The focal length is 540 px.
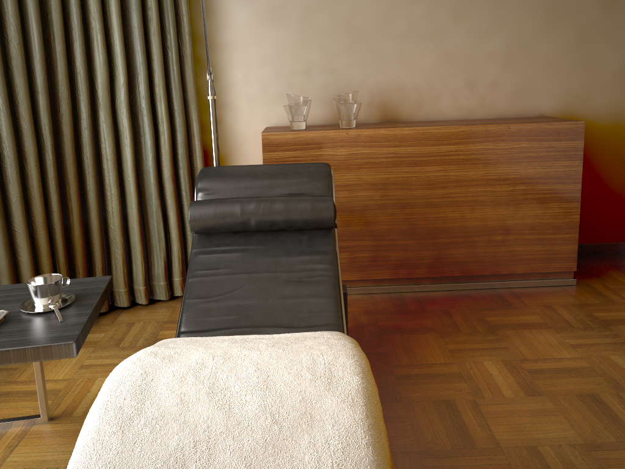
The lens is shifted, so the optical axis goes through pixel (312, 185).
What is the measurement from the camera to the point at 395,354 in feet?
7.48

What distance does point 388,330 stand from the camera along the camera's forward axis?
2.50m

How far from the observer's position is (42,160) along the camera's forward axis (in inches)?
96.4

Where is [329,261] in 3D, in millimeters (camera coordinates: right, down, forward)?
(63, 285, 2028)

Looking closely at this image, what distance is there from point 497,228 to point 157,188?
1.81 meters

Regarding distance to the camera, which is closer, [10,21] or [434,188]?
[10,21]

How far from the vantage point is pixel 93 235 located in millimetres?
2687

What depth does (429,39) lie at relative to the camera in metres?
3.12

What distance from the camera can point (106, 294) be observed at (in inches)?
68.5

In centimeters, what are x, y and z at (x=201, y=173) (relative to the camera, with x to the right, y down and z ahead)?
(-47, -5, 227)

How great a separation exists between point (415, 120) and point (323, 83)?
23.2 inches

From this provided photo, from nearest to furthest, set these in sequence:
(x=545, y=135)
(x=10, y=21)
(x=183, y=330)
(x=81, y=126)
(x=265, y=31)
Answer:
(x=183, y=330) < (x=10, y=21) < (x=81, y=126) < (x=545, y=135) < (x=265, y=31)

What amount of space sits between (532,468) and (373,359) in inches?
30.3

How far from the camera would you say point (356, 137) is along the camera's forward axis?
9.10 ft

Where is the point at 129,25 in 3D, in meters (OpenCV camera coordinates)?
(-0.90, -0.79, 2.67)

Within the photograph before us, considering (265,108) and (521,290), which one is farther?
(265,108)

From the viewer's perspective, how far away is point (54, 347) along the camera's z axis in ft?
4.44

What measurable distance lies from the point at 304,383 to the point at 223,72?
7.56ft

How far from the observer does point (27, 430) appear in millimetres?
1856

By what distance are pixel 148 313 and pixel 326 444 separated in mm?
1969

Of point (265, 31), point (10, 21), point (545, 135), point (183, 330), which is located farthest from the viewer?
point (265, 31)

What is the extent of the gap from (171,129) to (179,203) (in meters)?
0.41

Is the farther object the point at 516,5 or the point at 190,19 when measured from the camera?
the point at 516,5
